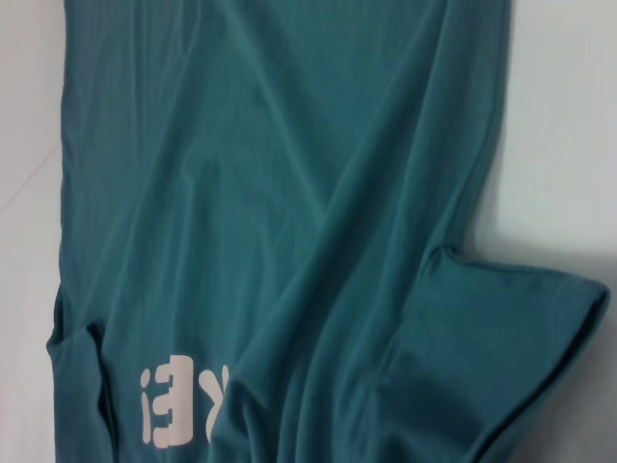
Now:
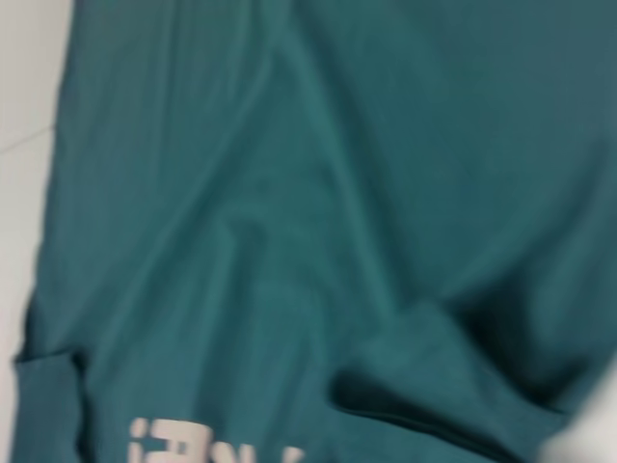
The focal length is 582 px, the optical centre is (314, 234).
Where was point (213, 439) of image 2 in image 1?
[199, 369]
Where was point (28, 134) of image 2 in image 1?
[47, 151]
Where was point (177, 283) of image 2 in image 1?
[159, 237]
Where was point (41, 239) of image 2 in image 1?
[63, 236]
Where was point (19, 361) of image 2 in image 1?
[54, 344]
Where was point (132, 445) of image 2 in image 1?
[143, 395]
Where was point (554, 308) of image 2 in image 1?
[436, 140]
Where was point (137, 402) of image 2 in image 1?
[142, 355]
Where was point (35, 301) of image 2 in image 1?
[63, 292]
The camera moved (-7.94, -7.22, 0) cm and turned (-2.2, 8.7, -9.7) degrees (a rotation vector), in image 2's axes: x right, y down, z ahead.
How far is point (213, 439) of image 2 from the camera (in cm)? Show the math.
Match in image 1: (199, 369)
Lens distortion: small
Without the rotation = (199, 369) rotated by (2.2, -8.7, 9.7) degrees = (85, 322)
Disparity in x = 85 - 213 = -128 px
Pixels from centre = 85 - 314 = -229 px
Depth = (focal length × move right - pixels from centre × move ahead) / disparity = (582 × (-7.94) - (-229) × 0) / (-128) = (-4621.08 - 0) / (-128) = -4621.08 / (-128) = 36.1 cm
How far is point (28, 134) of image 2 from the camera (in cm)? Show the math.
Match in image 1: (47, 151)
Lens distortion: small
Without the rotation = (47, 151) rotated by (2.2, -8.7, 9.7) degrees = (-49, 64)
Disparity in x = -49 - 28 = -77 px
Pixels from centre = -49 - 314 = -363 px
Depth = (focal length × move right - pixels from centre × move ahead) / disparity = (582 × (-7.94) - (-363) × 0) / (-77) = (-4621.08 - 0) / (-77) = -4621.08 / (-77) = 60.0 cm
